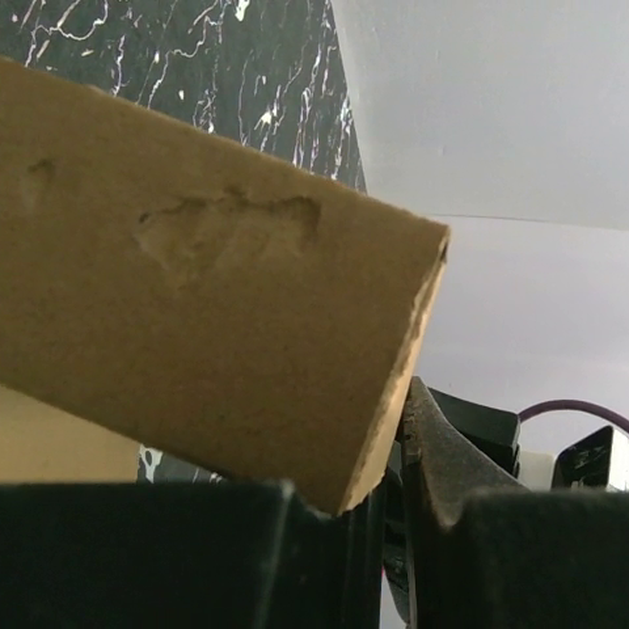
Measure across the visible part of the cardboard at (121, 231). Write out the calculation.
Actual span ≈ 4.1 cm
Edges: (55, 405), (166, 116)
Apparent span = √((166 - 55)² + (405 - 116)²) = 310 px
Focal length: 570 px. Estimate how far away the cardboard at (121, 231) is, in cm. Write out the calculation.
Distance = focal length × actual span / apparent span = 570 × 4.1 / 310 = 7.5 cm
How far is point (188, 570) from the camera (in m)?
0.03
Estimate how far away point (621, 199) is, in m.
0.85
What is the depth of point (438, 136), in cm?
76.7
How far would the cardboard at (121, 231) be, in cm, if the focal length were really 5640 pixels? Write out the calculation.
Distance = focal length × actual span / apparent span = 5640 × 4.1 / 310 = 74.6 cm
